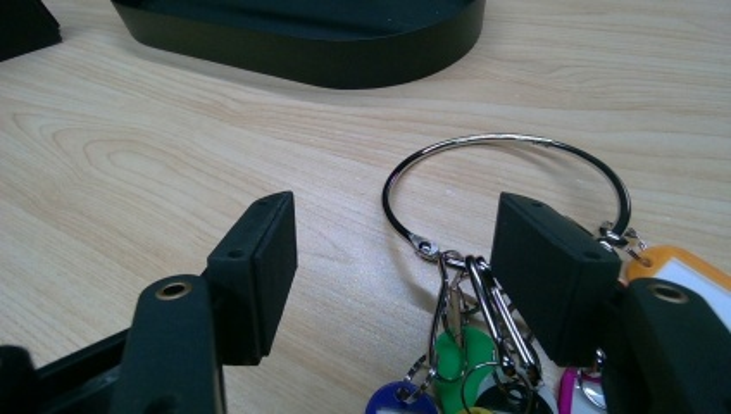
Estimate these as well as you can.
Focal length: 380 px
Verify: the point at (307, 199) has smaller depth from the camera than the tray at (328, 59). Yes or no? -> Yes.
